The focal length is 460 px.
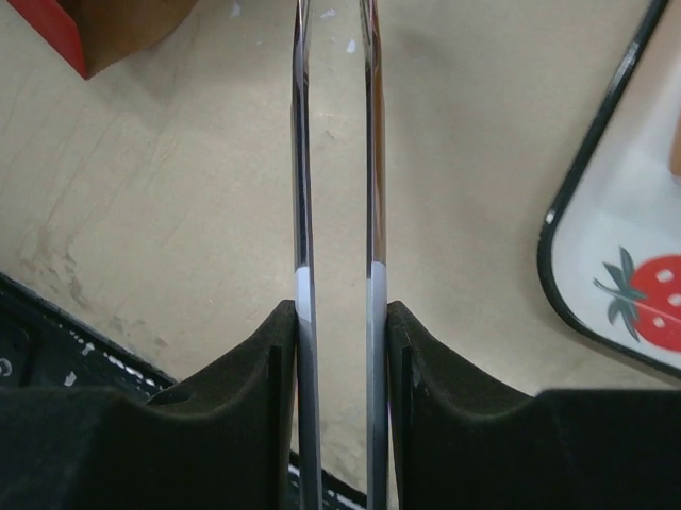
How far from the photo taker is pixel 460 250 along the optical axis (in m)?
0.240

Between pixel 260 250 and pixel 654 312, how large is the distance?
20.8 centimetres

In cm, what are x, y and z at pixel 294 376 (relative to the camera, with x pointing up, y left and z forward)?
(-3.0, 1.1, 11.3)

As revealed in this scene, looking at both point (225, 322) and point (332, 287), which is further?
point (225, 322)

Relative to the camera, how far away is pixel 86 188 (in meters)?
0.303

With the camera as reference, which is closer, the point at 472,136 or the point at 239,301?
the point at 472,136

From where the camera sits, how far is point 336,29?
243mm

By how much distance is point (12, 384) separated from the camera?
327 millimetres

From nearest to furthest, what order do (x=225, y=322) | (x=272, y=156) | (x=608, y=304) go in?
(x=608, y=304), (x=272, y=156), (x=225, y=322)

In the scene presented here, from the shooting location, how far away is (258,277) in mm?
276

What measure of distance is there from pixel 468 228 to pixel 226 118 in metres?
0.151

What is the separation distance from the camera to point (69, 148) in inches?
11.93

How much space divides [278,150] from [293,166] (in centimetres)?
1.7

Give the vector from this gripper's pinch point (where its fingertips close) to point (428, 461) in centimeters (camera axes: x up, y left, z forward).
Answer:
(-1.1, -1.1, -8.7)

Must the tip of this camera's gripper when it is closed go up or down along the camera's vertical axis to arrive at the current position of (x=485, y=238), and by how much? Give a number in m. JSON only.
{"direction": "up", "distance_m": 0.026}

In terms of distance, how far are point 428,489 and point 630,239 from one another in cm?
19.9

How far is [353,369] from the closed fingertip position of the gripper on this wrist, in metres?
0.127

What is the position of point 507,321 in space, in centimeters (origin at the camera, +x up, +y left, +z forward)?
(-3.5, -8.7, 23.8)

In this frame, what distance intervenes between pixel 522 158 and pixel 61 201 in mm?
291

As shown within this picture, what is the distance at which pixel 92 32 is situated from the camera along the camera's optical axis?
227 millimetres

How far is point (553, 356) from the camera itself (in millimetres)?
234

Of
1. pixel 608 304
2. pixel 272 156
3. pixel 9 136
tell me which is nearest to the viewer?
pixel 608 304

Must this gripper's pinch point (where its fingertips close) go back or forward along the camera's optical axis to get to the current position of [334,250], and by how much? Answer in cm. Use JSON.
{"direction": "forward", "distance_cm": 11.1}

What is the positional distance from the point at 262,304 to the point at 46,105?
0.197 m

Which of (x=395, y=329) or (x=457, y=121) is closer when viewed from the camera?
(x=395, y=329)

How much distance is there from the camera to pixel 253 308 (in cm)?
28.0

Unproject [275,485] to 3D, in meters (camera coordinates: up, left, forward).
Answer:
(-0.043, 0.012, 0.084)
